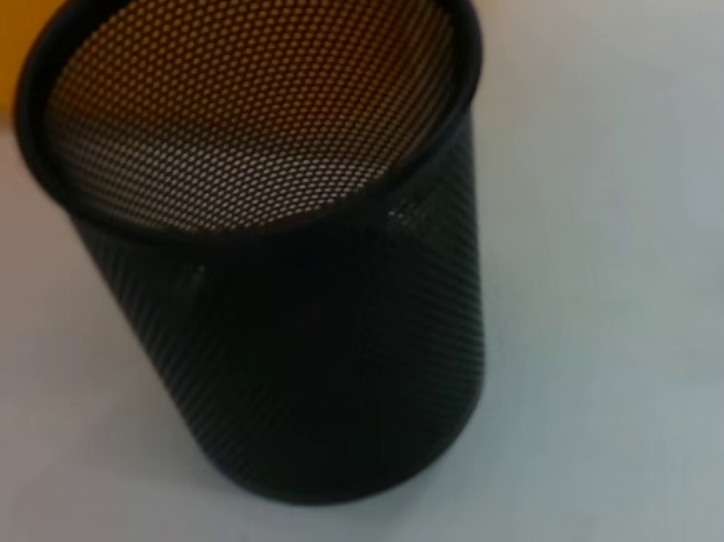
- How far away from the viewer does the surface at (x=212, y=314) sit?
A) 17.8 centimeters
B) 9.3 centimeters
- A
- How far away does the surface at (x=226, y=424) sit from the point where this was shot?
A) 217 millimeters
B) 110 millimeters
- A
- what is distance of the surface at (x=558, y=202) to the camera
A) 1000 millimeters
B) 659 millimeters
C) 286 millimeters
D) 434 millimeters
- C
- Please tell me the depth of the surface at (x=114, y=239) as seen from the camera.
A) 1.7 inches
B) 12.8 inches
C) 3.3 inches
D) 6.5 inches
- D
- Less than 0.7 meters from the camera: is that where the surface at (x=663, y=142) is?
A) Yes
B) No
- A
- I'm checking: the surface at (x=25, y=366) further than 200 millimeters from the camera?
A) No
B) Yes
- B
